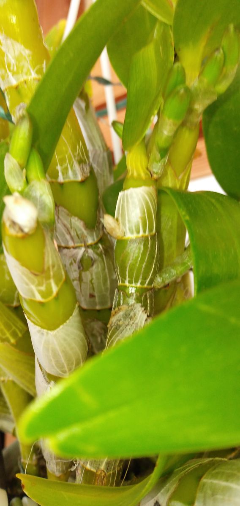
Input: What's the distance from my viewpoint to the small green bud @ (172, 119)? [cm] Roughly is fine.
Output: The camera is 21 cm from the small green bud @ (172, 119).
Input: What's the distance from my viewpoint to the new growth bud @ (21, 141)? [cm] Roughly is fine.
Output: The camera is 19 cm from the new growth bud @ (21, 141).
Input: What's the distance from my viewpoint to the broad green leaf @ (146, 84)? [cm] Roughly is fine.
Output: The camera is 21 cm from the broad green leaf @ (146, 84).
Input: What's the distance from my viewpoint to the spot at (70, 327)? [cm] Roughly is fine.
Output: The camera is 20 cm from the spot at (70, 327).
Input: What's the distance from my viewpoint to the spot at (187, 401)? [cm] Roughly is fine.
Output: The camera is 13 cm from the spot at (187, 401).
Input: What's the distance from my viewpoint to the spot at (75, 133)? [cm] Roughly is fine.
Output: The camera is 23 cm from the spot at (75, 133).
